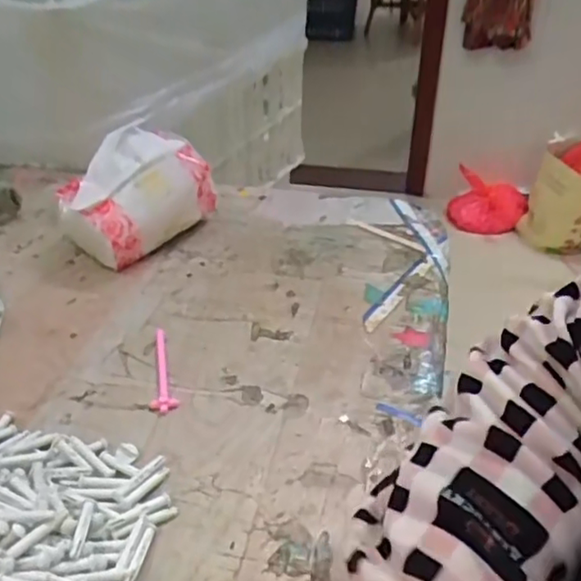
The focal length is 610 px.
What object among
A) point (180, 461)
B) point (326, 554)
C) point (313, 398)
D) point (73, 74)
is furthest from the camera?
point (73, 74)

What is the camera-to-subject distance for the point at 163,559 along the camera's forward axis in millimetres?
350

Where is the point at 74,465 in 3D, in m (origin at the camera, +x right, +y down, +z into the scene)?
(-0.139, 0.113, 0.391)

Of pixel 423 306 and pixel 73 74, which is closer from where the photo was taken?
pixel 423 306

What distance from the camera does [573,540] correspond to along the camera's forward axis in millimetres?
257

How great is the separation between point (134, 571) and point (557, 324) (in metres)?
0.257

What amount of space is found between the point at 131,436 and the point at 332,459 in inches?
5.50

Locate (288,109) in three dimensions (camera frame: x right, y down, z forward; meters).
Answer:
(-0.005, -0.392, 1.317)

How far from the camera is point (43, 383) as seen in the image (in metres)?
0.467

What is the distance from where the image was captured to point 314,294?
0.545 metres

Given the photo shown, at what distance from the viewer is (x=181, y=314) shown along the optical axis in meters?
0.527

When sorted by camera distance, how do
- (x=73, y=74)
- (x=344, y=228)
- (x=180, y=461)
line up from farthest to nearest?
(x=73, y=74) > (x=344, y=228) > (x=180, y=461)

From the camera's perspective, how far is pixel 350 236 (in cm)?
62.9

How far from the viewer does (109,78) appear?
0.769 m

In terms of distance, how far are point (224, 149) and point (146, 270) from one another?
1.806ft

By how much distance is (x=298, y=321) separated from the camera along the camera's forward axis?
0.516 metres

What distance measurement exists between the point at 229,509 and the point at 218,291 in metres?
0.225

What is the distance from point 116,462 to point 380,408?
0.607 feet

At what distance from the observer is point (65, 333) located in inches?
20.37

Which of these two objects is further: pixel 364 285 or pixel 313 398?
pixel 364 285

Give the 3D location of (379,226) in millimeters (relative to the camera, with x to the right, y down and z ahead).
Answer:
(93, -67, 640)

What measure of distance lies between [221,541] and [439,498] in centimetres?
15.5
